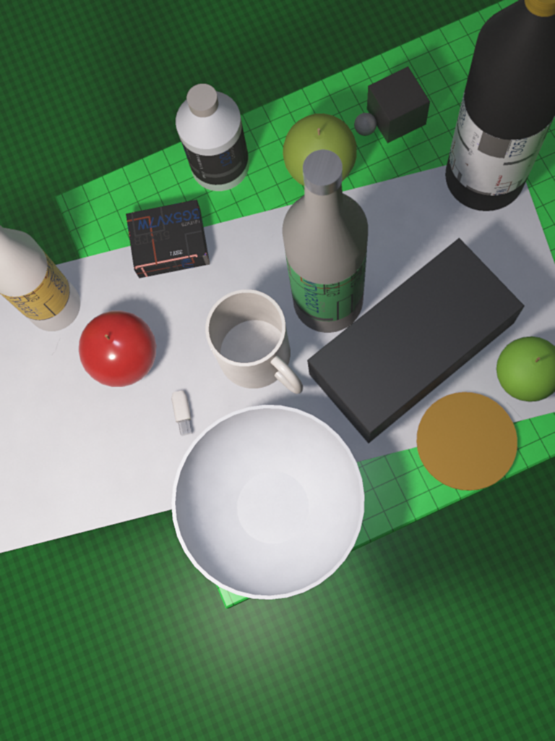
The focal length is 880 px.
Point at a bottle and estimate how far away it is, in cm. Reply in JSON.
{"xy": [326, 247], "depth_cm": 74.9}
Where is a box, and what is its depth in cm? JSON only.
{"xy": [414, 339], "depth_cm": 88.0}
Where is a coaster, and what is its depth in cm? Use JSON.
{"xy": [466, 441], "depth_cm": 90.6}
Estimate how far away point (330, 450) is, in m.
0.88
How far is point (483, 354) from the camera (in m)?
0.93
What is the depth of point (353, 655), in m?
1.51
